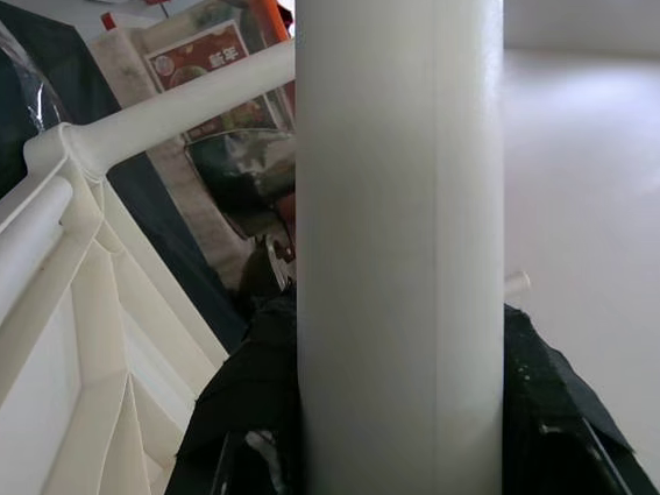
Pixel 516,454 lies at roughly 60 mm from the camera.
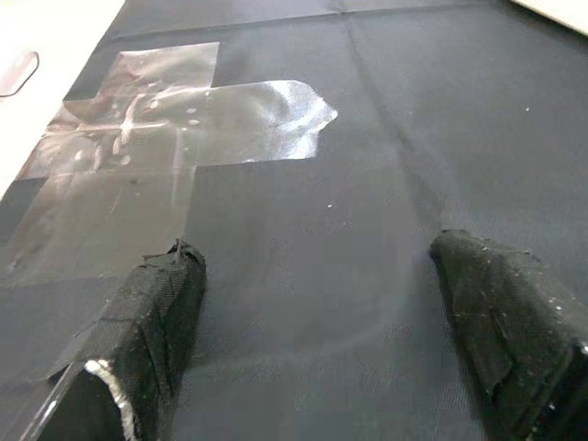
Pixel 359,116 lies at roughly 154 mm from the camera.
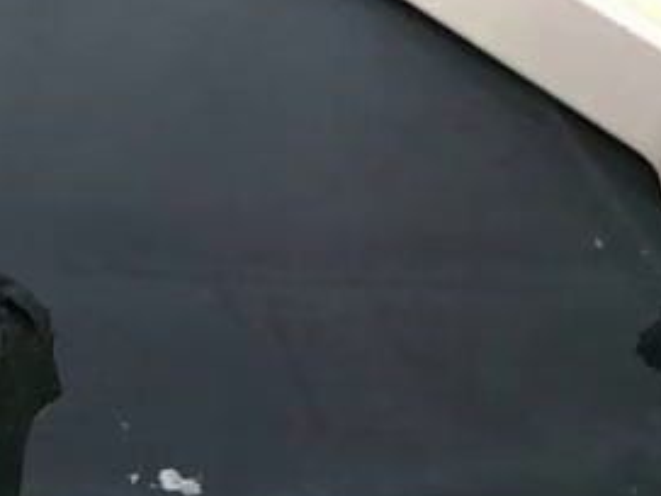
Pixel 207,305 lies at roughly 216 mm from the camera.
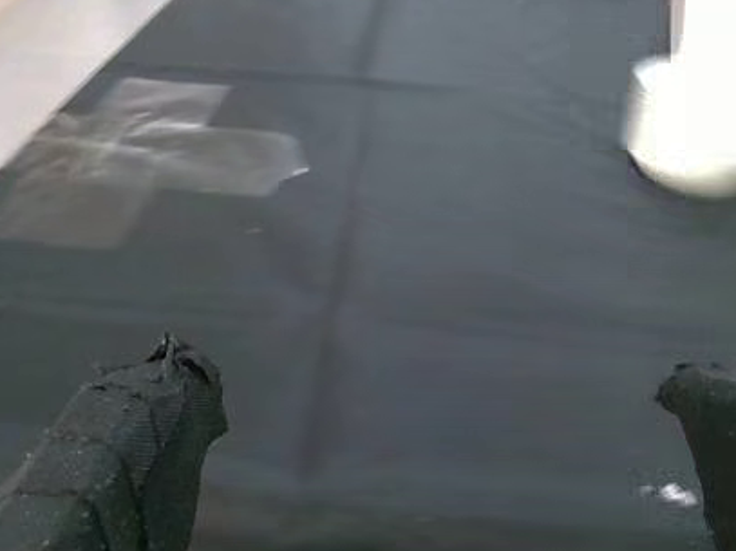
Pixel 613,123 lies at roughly 349 mm from the camera.
